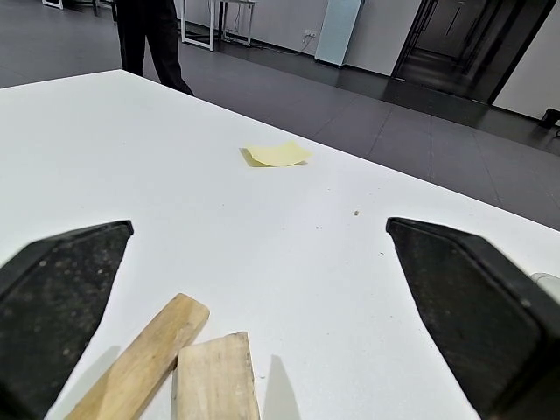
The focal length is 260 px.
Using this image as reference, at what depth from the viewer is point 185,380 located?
0.393 feet

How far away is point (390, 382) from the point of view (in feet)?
0.50

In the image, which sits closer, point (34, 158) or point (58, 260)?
point (58, 260)

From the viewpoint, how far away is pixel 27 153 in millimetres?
260

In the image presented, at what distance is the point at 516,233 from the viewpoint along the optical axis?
30.5 centimetres

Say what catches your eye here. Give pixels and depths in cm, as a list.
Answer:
- yellow note (277,154): 35.1 cm

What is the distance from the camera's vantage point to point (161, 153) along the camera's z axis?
1.003ft

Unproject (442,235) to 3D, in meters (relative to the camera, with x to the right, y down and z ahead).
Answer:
(0.044, 0.005, 0.069)

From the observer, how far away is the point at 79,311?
6.9 cm

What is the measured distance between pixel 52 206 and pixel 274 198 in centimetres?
18.9

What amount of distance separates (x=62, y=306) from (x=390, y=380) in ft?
0.55

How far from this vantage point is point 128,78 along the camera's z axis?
1.601ft

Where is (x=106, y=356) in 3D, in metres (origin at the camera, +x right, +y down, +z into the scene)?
(-0.086, 0.072, 0.137)

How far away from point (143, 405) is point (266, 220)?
158 millimetres

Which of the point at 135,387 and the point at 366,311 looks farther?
the point at 366,311

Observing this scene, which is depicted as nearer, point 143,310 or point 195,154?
point 143,310

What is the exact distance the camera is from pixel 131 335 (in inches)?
5.80
